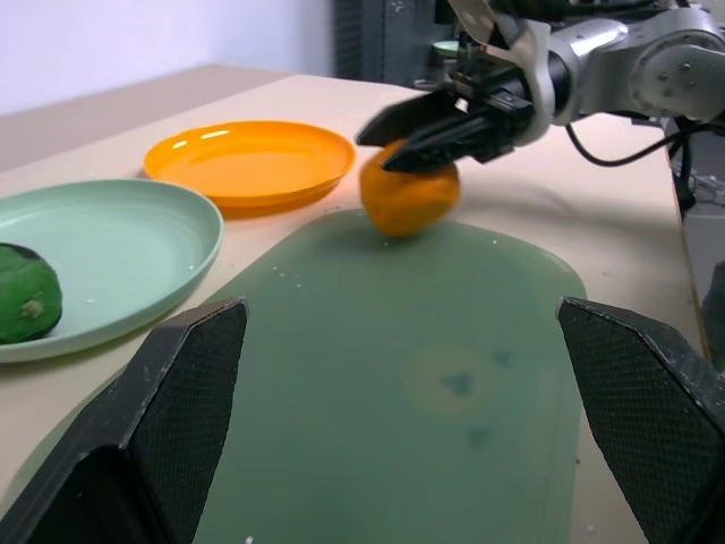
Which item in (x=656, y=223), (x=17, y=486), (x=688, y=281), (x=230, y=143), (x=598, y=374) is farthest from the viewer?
(x=230, y=143)

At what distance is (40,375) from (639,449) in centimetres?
25.5

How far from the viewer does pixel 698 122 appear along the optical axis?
0.311 meters

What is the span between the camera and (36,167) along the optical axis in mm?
439

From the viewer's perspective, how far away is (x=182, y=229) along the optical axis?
330 millimetres

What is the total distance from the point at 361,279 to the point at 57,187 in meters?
0.250

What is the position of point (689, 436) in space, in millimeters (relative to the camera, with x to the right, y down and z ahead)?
(46, 23, 62)

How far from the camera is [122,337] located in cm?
24.3

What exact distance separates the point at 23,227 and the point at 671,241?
0.482 m

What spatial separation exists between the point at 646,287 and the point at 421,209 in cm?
15.5

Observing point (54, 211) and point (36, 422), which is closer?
point (36, 422)

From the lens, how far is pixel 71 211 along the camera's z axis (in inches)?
13.40

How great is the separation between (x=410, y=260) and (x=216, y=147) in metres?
0.282

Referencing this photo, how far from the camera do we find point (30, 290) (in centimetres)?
21.5

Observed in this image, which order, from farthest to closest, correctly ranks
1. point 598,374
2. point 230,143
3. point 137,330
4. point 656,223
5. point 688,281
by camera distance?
point 230,143 → point 656,223 → point 688,281 → point 137,330 → point 598,374

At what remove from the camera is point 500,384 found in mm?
219

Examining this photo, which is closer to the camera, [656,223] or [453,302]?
[453,302]

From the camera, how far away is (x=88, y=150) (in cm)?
48.1

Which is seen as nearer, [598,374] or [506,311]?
[598,374]

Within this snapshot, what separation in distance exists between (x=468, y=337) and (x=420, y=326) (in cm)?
2.7

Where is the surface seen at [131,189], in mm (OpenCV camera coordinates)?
(-185, -67, 354)

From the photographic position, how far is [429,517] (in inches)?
6.50

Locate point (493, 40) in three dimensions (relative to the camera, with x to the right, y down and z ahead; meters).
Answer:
(0.086, -0.154, 0.291)
